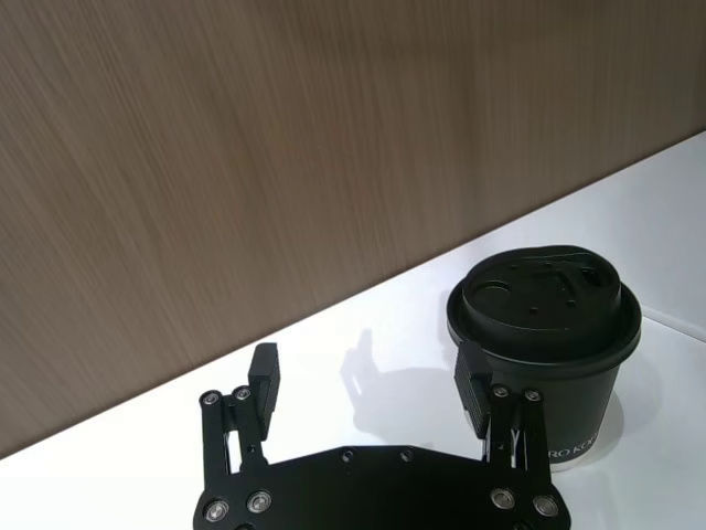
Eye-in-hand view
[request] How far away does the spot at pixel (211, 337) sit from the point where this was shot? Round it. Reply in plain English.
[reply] That's 38 cm.
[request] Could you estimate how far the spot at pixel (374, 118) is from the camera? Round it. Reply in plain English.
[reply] That's 35 cm.
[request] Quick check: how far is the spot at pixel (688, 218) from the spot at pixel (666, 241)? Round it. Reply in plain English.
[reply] Looks like 5 cm.
